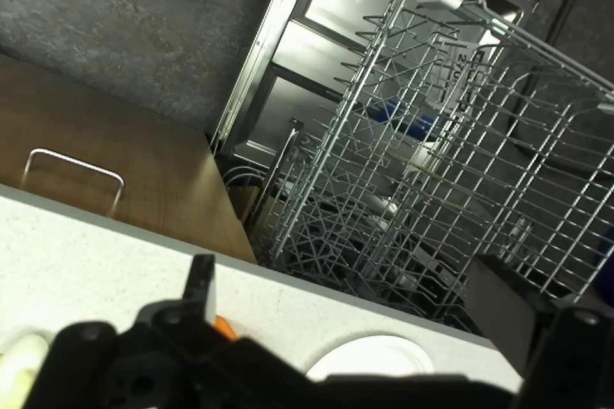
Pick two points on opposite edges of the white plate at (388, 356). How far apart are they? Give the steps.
True size ≈ 13.3 cm
Edge pixels: (319, 360), (426, 353)
Apparent size = √((426 - 319)² + (360 - 353)²) = 107 px
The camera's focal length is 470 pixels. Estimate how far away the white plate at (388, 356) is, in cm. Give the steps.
Depth = focal length × true size / apparent size = 470 × 13.3 / 107 = 58.4 cm
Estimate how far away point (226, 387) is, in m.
0.088
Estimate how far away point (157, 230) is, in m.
0.530
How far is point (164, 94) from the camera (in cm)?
128.7
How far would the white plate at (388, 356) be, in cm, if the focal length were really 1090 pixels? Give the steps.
Depth = focal length × true size / apparent size = 1090 × 13.3 / 107 = 135.5 cm
